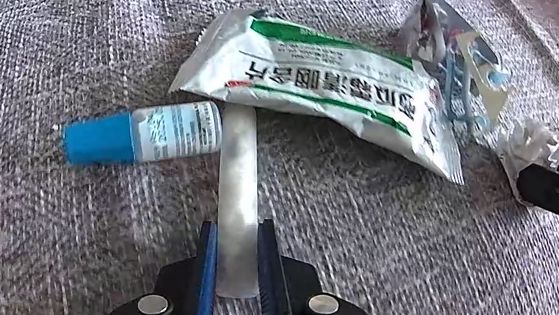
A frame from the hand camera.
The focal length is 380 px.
Question: distance camera the blue cap
Answer: approx. 12.4 cm

Question: 3 cm wide hole, the white tube located at (237, 185) pass or not
Answer: yes

